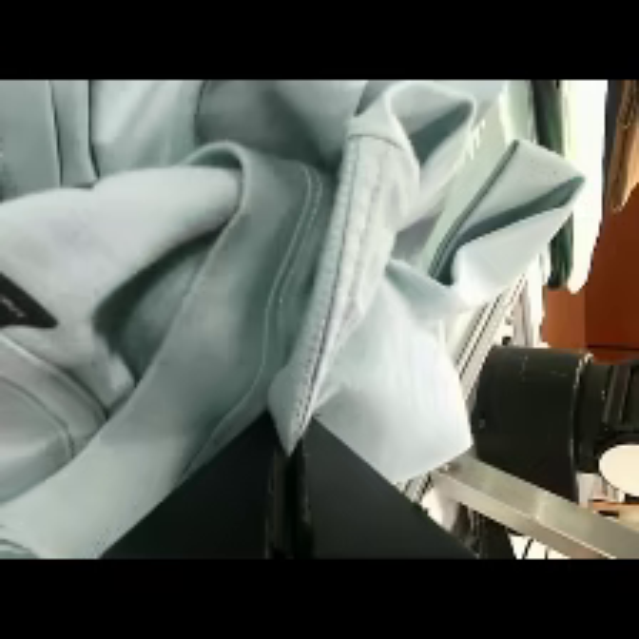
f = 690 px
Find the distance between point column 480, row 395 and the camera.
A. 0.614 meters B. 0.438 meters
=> A
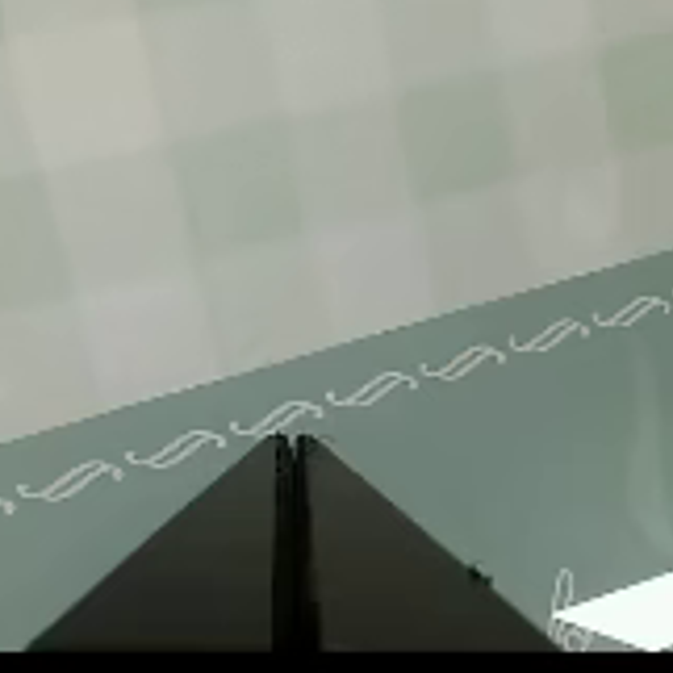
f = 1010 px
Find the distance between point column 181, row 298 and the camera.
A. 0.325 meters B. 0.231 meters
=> A
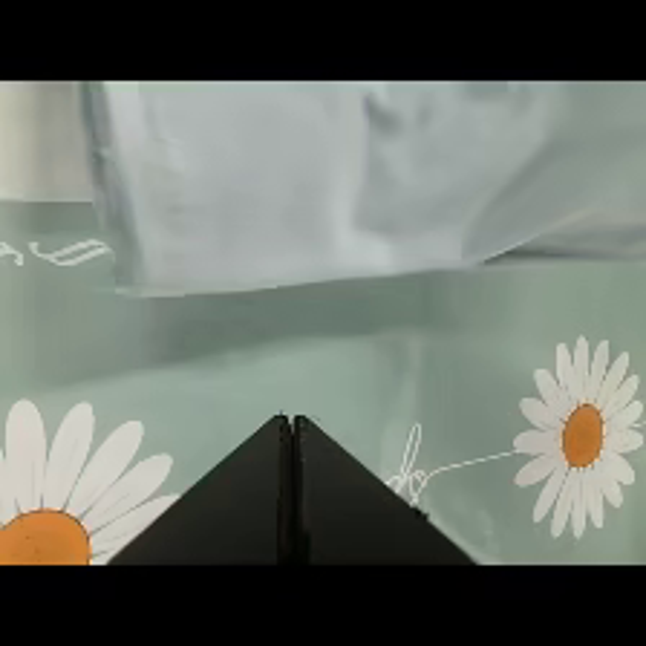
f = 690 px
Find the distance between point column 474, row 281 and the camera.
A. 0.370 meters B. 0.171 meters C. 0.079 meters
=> A
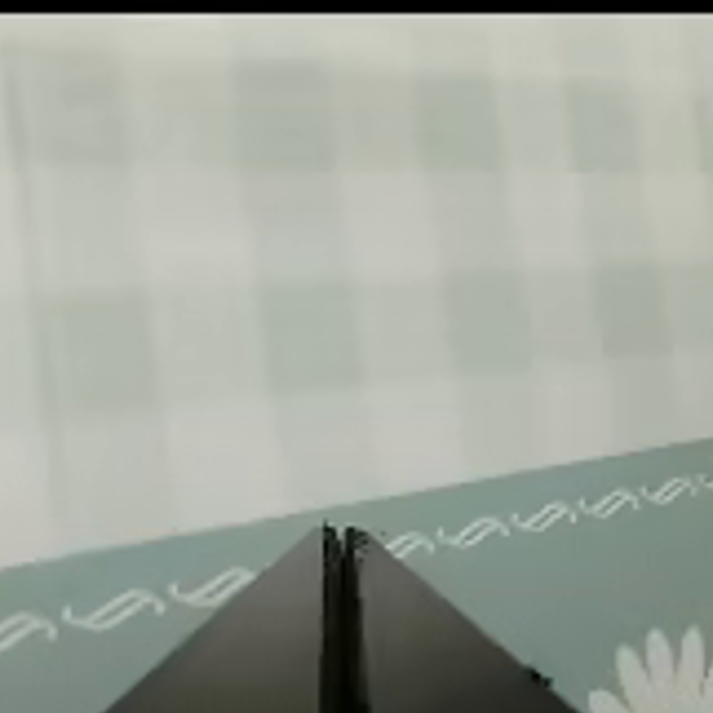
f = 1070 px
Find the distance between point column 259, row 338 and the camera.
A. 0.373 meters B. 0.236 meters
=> A
